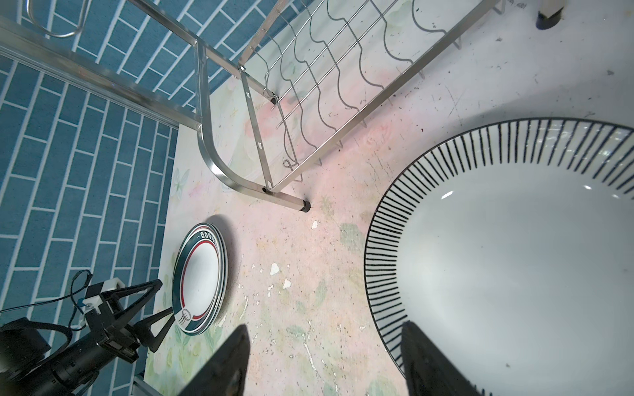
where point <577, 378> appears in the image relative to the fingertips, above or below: below
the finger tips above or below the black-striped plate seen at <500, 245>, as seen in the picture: below
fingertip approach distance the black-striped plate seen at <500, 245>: 3.4 inches
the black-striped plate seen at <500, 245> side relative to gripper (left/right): right
